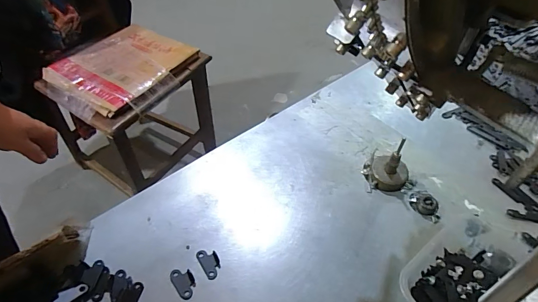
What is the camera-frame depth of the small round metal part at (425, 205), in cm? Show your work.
Opposite edges: (409, 203), (438, 203)
Real span across the view ≈ 3.0 cm
Apparent span = 438 − 409 = 29 px
Focal length ≈ 340 px
Distance from the camera = focal length × real span / apparent span = 340 × 3.0 / 29 = 35.2 cm
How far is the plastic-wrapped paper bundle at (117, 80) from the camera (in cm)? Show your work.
Opposite edges: (63, 106), (187, 44)
Real span across the view ≈ 41.1 cm
Apparent span = √((187 − 63)² + (106 − 44)²) = 139 px
Distance from the camera = focal length × real span / apparent span = 340 × 41.1 / 139 = 100.5 cm
